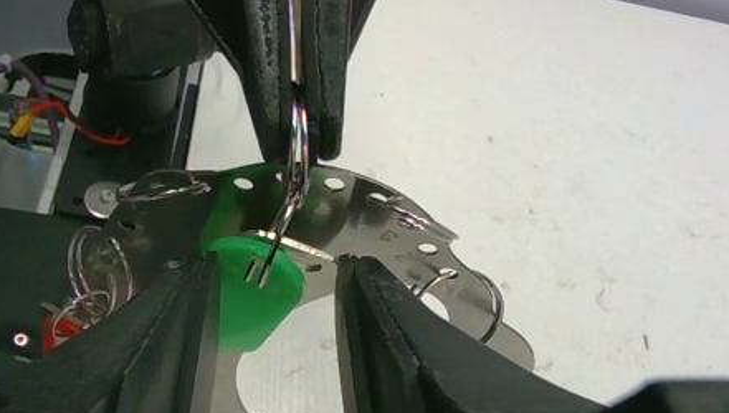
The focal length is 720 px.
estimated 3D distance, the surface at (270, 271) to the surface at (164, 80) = 0.35 m
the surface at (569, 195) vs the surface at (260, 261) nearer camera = the surface at (260, 261)
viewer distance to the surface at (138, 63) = 0.41 m
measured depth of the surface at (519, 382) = 0.08 m
